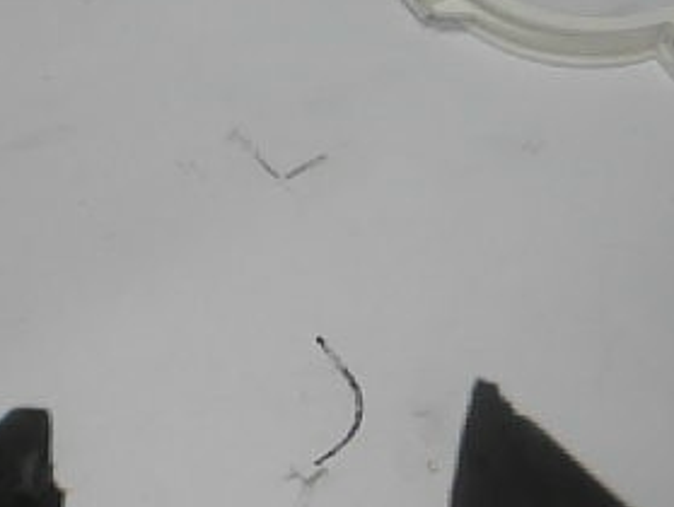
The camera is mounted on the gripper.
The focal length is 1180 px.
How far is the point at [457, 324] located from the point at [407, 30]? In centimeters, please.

12.2

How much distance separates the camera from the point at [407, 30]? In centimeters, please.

43.8

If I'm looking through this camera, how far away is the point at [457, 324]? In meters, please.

0.377

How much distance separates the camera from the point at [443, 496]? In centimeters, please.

34.7

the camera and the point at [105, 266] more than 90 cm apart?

No.

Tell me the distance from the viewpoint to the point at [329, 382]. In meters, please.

0.365

